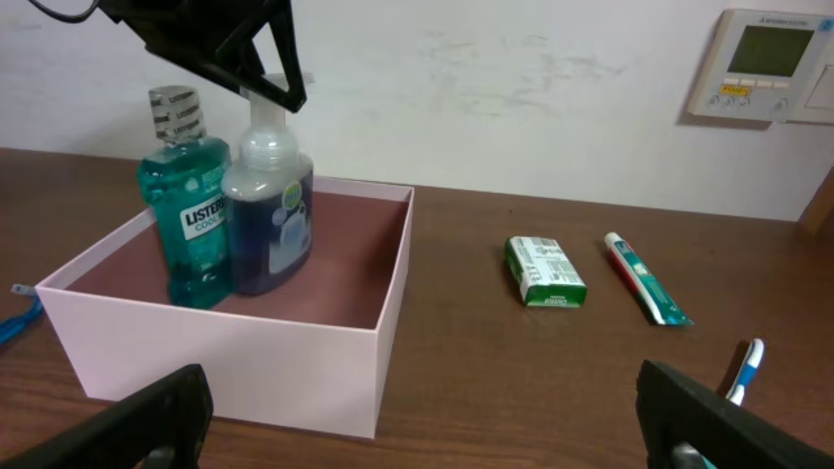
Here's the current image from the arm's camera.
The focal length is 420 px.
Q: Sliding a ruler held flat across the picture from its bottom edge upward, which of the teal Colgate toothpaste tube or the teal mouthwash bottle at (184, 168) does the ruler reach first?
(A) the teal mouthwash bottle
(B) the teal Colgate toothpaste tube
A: B
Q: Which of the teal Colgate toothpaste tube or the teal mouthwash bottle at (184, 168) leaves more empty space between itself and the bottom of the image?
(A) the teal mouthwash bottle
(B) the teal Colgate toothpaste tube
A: A
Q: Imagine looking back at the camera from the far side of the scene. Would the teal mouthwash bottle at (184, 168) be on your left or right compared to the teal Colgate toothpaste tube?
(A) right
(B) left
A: A
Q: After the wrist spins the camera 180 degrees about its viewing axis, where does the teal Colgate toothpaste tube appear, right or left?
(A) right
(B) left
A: B
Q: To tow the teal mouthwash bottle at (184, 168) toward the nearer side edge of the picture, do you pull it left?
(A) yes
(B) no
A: A
